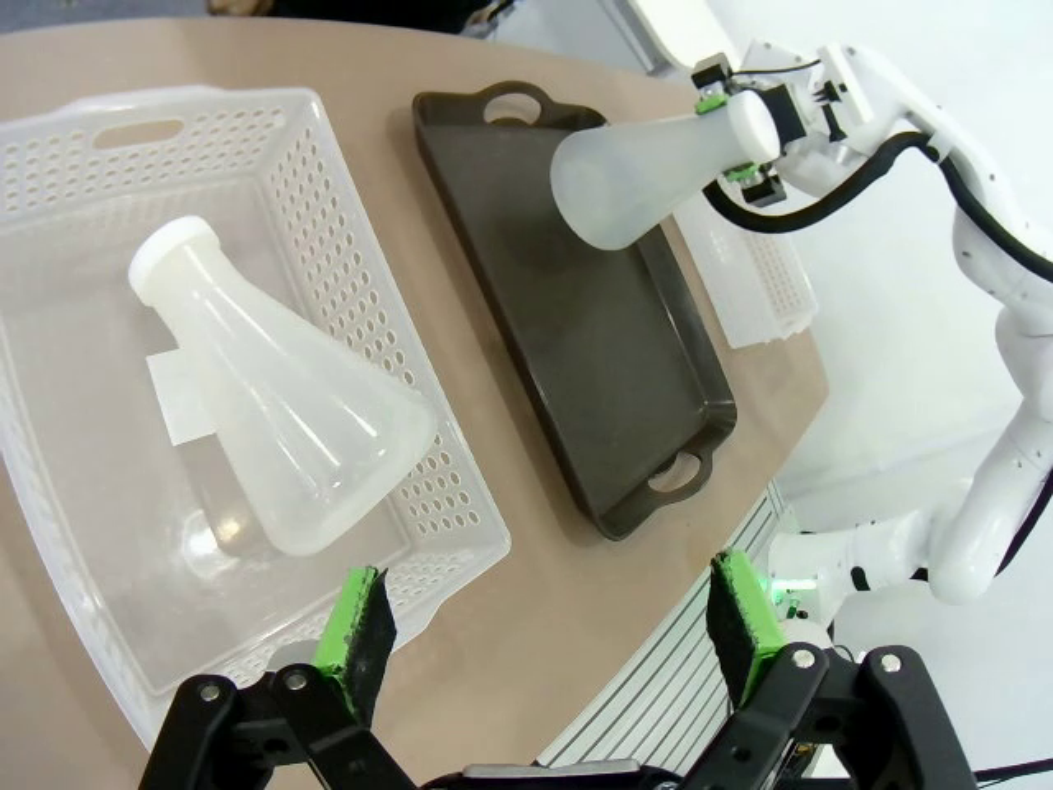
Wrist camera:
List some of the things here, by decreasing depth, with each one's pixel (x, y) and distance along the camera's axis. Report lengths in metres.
1. white plastic basket: [759, 288]; 0.675 m
2. dark brown tray: [616, 359]; 0.547 m
3. white plastic basket: [112, 511]; 0.243 m

